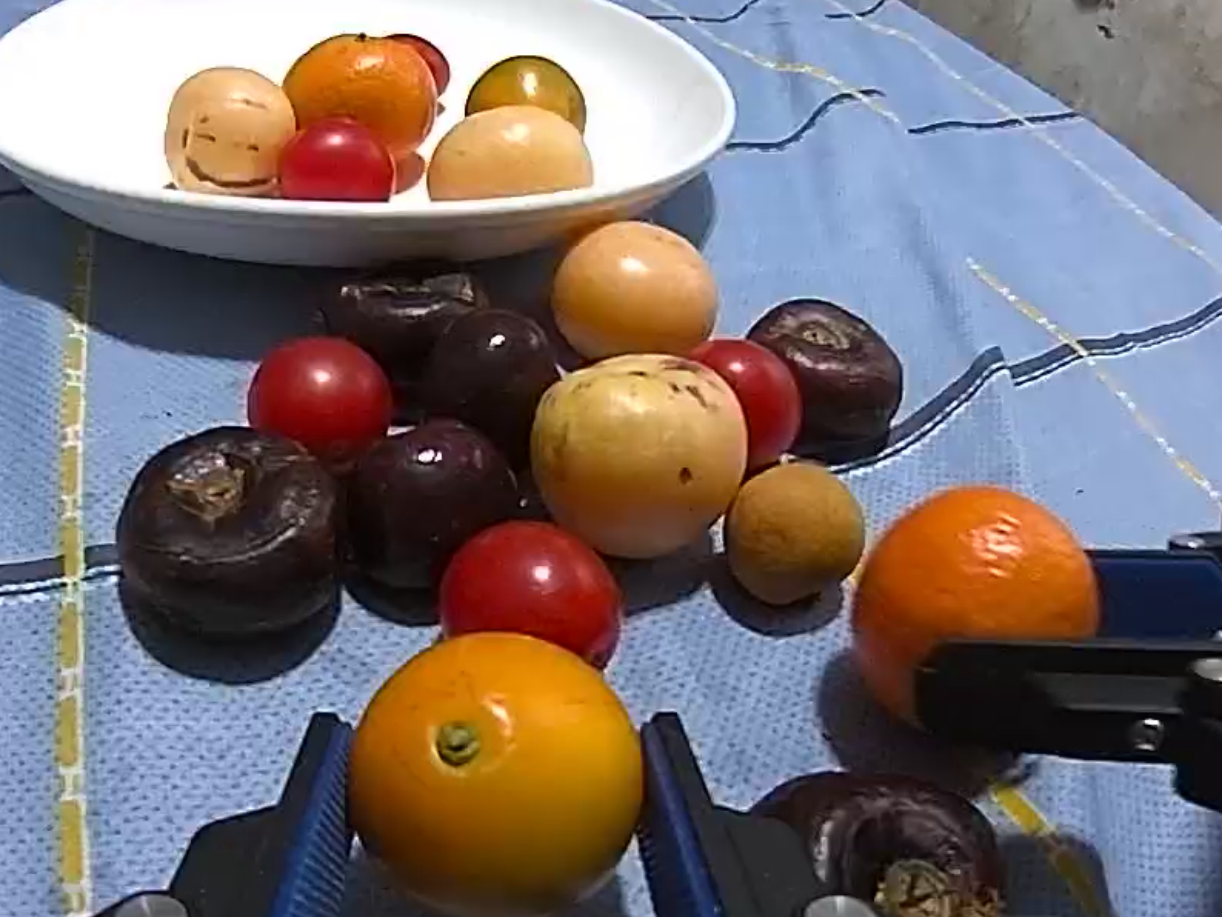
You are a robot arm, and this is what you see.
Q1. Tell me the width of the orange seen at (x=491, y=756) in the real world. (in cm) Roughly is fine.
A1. 3 centimetres

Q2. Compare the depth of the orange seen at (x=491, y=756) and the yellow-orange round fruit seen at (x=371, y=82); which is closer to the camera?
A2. the orange

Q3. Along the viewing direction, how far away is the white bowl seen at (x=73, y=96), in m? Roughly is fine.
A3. 0.29 metres

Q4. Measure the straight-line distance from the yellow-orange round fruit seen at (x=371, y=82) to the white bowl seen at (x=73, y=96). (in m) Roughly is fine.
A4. 0.12 metres

